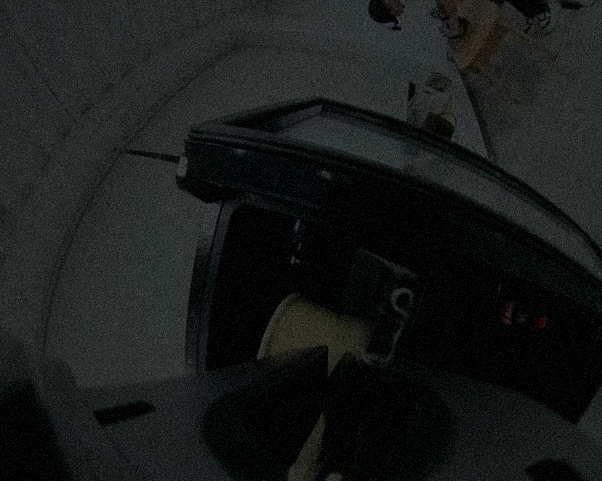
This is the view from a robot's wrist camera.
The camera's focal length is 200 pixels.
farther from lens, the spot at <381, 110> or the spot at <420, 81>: spot at <420, 81>
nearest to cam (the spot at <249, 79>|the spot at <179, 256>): spot at <179, 256>
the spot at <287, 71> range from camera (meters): 1.52
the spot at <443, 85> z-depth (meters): 1.14
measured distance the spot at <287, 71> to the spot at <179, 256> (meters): 1.77
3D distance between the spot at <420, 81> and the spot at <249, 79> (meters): 1.70
